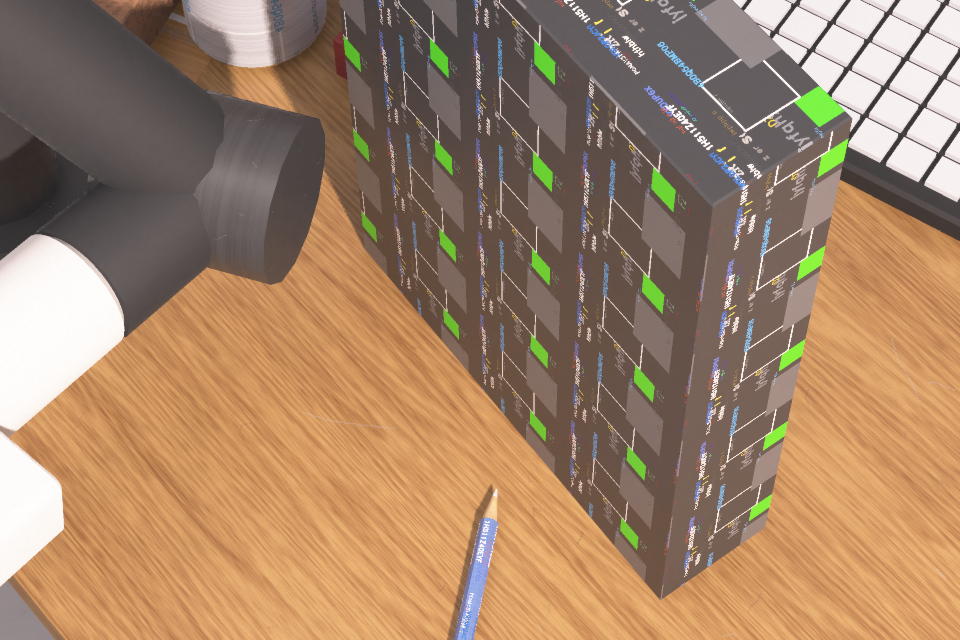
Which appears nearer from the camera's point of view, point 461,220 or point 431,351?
point 461,220

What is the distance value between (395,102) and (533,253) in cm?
8.7

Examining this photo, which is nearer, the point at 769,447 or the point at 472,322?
the point at 769,447

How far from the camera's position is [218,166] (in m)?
0.863

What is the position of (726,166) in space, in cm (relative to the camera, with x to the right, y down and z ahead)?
(7.3, -4.6, 68.2)

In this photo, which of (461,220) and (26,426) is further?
(26,426)

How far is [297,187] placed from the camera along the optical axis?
889 millimetres

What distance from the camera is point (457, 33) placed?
0.774 m

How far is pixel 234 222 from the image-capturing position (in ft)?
2.836

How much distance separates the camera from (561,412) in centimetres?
89.6

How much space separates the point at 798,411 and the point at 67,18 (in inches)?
13.85

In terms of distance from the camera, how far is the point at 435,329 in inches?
38.57

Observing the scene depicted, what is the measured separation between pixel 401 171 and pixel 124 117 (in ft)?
0.407

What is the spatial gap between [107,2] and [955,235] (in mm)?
392

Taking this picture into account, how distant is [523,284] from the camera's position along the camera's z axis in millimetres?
853

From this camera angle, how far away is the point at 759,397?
818 mm

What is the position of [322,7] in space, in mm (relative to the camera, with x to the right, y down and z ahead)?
(-73, -144, 1055)
